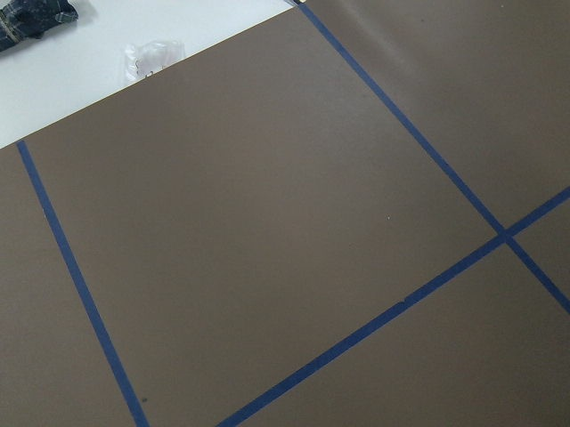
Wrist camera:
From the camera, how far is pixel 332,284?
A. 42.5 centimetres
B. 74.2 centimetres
A. 42.5 centimetres
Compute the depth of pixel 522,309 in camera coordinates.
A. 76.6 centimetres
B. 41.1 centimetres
B. 41.1 centimetres
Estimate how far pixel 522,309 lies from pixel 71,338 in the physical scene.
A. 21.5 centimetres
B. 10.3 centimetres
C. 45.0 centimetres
C. 45.0 centimetres
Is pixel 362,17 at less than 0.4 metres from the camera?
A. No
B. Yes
A. No
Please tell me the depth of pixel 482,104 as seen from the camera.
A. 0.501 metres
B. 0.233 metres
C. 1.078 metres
A. 0.501 metres
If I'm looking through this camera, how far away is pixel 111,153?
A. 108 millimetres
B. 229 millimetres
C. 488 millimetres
C. 488 millimetres
